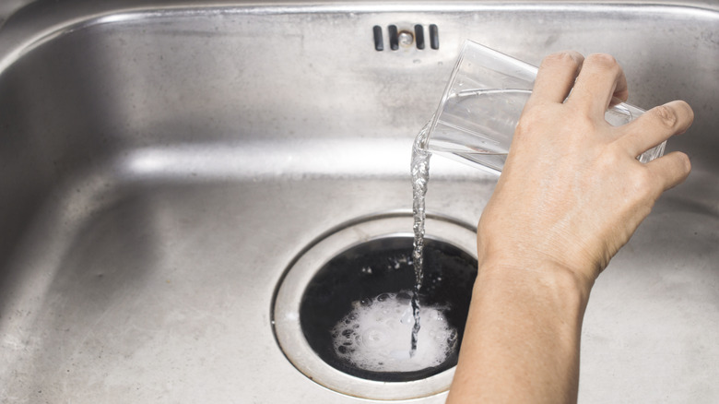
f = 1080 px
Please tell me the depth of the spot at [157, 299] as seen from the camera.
22.2 in.
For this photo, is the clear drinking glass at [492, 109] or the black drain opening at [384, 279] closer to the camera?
The clear drinking glass.
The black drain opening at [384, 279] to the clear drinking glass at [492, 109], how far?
5.1 in.
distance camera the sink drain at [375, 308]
22.2 in.
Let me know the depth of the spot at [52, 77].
23.0 in.
